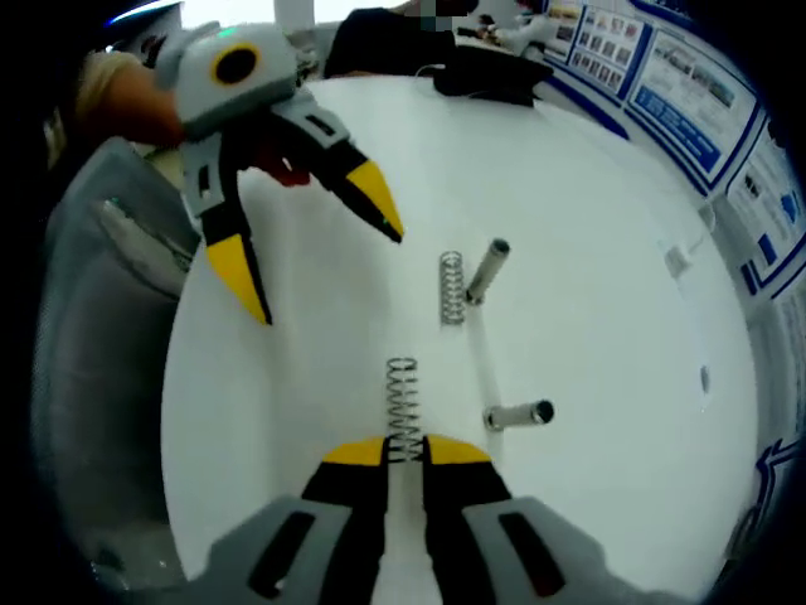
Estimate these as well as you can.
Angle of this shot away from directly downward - 27°
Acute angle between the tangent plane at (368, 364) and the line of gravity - 90°
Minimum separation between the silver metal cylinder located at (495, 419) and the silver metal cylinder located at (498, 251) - 7.1 cm
